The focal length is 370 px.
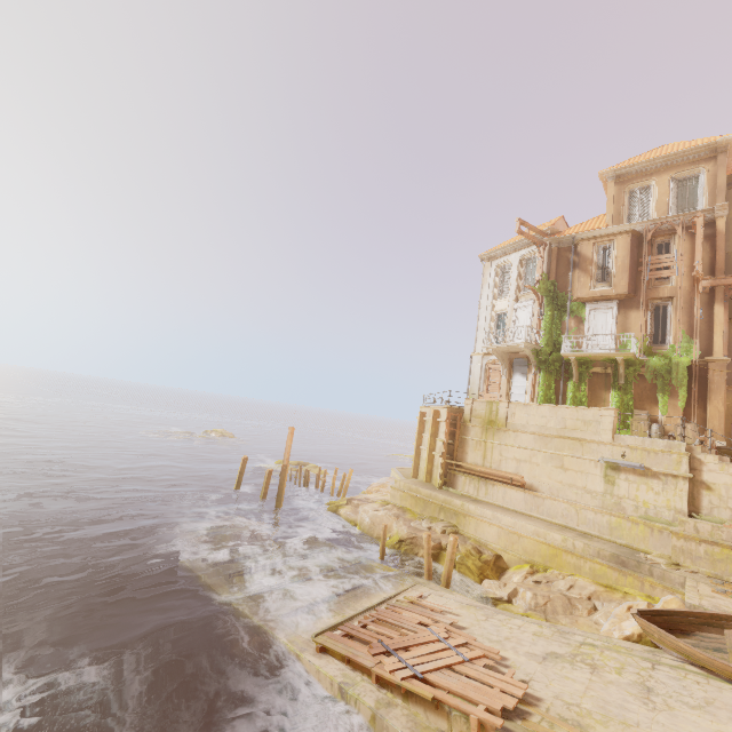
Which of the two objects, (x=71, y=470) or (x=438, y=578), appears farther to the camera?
(x=71, y=470)

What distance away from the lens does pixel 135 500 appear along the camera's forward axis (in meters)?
23.9

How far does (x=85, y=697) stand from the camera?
28.8ft

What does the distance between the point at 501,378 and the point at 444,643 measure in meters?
19.9

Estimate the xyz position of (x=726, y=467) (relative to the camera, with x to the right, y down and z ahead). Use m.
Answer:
(13.49, 3.78, 13.68)

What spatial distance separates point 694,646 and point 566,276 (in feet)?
67.3

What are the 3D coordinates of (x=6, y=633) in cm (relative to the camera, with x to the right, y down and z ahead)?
(-1040, 772, 1058)

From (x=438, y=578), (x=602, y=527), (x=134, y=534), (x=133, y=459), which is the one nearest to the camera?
(x=602, y=527)

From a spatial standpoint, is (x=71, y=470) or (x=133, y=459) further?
(x=133, y=459)

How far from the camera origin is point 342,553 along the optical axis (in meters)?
17.9

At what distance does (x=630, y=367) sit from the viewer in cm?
2066

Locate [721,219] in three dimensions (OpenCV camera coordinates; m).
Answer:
(19.04, -7.88, 19.62)

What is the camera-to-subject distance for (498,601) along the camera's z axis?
1488 cm

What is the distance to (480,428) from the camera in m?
21.6

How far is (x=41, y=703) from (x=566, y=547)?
56.6 feet

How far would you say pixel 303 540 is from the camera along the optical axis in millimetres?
18969

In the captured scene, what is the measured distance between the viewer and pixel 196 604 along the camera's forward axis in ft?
43.8

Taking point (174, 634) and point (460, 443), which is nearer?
point (174, 634)

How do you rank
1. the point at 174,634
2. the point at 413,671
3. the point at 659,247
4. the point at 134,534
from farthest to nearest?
the point at 659,247, the point at 134,534, the point at 174,634, the point at 413,671

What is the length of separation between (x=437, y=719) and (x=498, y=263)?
28.1 metres

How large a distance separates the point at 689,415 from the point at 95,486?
3690 cm

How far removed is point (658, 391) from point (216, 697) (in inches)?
920

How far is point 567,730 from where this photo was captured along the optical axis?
7172mm
